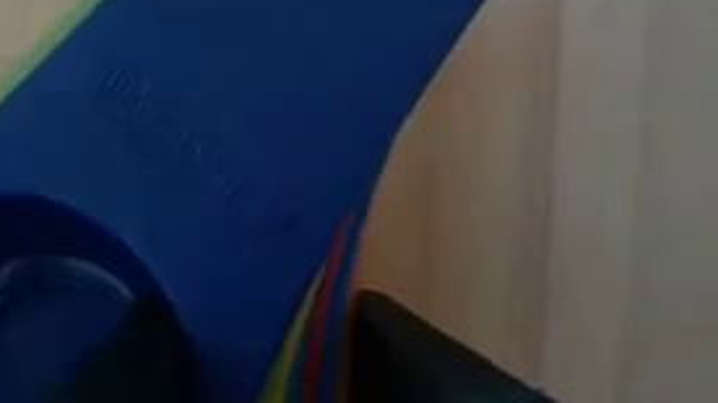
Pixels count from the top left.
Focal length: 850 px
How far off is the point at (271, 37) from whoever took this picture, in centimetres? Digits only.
9.0
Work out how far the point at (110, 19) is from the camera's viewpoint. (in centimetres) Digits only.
8.9
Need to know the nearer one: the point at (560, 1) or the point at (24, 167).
point at (24, 167)
